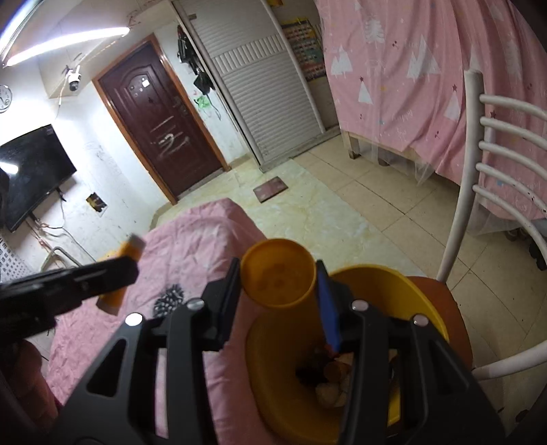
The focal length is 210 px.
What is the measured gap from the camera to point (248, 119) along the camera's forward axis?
1780mm

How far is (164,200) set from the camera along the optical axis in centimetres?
250.5

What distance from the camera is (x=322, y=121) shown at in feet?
6.689

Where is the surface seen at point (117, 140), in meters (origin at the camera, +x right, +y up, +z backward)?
(-1.929, 0.913, -1.882)

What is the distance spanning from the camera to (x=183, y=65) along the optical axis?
1735 millimetres

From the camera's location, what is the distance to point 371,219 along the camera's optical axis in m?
1.136

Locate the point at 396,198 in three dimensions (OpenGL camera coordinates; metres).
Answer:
(0.742, 0.111, -1.159)

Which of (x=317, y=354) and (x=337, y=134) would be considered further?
(x=337, y=134)

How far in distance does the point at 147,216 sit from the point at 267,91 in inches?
79.65

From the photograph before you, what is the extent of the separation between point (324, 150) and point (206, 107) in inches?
56.00

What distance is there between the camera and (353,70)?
1.030 m

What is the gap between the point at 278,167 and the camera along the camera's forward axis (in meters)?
2.067

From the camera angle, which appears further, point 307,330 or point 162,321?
point 307,330

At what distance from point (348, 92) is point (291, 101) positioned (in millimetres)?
756

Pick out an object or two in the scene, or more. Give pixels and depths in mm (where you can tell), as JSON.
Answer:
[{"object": "orange-brown seat", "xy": [444, 298], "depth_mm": 329}, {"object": "round orange lid", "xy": [278, 272], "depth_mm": 113}, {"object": "brown door", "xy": [161, 127], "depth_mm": 2091}, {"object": "dark mat", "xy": [271, 189], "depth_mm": 1799}, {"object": "TV", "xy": [31, 171]}, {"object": "white slat-back chair", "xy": [479, 164]}]

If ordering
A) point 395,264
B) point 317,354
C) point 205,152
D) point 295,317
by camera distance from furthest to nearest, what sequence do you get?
1. point 205,152
2. point 395,264
3. point 317,354
4. point 295,317

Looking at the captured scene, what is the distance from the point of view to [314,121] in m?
1.978

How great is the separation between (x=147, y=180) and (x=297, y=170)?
1872mm
